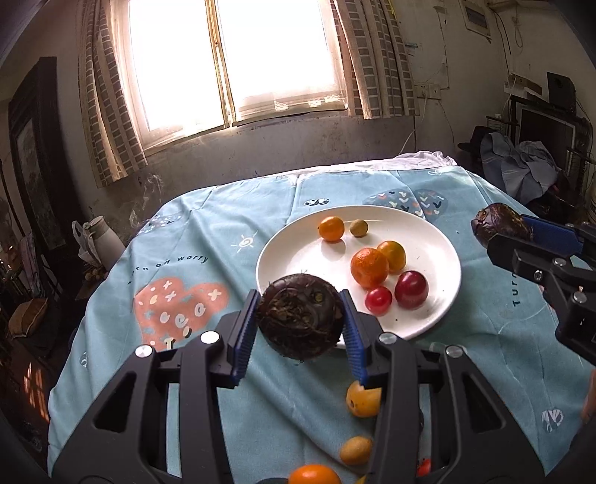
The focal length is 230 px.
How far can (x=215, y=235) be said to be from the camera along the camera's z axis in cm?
39.5

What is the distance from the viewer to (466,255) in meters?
0.261

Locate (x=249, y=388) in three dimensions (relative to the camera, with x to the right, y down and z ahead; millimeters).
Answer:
(-46, 144, 177)

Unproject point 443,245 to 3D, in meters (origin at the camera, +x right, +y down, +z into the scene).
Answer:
(0.194, 0.012, 0.263)

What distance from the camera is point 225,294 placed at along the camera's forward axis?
0.279 metres

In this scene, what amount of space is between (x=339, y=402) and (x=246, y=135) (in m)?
1.056

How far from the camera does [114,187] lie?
37.93 inches

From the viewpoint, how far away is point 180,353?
0.221 feet

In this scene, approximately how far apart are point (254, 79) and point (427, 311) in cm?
107.9

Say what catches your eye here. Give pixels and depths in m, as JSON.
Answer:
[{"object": "white plate", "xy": [294, 246], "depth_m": 0.335}, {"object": "dark wrinkled fruit", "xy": [301, 315], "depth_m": 0.095}, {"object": "tablecloth", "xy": [186, 231], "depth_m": 0.441}]

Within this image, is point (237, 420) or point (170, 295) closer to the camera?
point (237, 420)

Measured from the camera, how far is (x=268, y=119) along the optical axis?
94.7 cm

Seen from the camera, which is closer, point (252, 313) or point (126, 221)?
point (252, 313)

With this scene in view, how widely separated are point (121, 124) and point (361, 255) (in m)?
1.154

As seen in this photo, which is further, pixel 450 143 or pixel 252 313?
pixel 450 143

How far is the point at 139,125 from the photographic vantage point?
3.011 ft

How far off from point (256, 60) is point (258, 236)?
92.3cm

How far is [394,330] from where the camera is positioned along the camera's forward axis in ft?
0.661
